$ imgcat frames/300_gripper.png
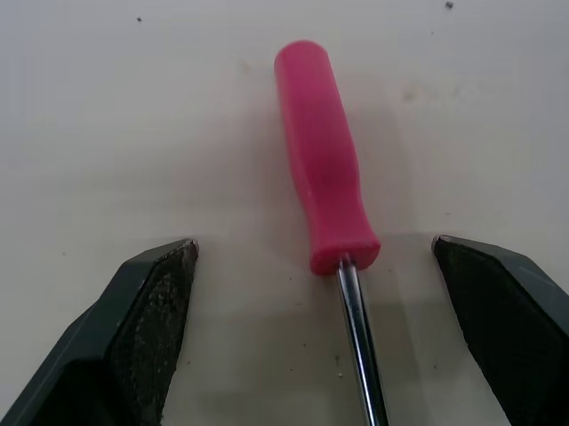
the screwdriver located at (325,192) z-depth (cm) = 10
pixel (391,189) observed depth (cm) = 11
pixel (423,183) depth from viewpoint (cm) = 12
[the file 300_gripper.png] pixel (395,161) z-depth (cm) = 12
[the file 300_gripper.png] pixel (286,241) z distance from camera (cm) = 11
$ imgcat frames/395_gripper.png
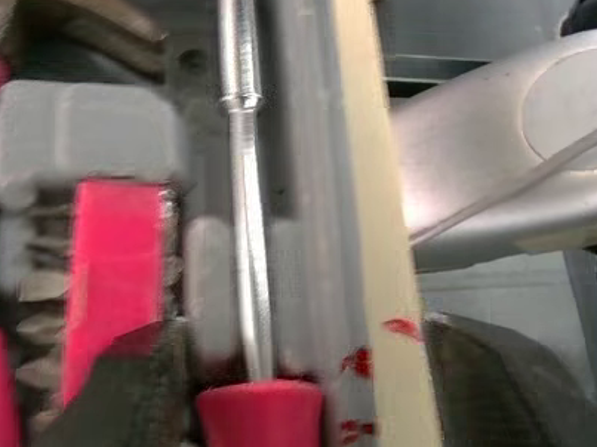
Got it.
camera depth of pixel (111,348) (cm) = 9
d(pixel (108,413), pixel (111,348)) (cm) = 2
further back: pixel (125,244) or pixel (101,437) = pixel (125,244)
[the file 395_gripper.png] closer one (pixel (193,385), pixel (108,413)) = pixel (108,413)
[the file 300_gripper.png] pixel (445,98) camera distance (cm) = 13
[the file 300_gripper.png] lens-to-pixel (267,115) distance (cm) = 13
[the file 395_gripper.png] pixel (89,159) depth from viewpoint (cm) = 11
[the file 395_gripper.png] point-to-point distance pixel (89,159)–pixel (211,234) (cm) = 3
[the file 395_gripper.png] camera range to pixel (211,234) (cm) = 11
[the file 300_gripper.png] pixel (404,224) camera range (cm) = 11
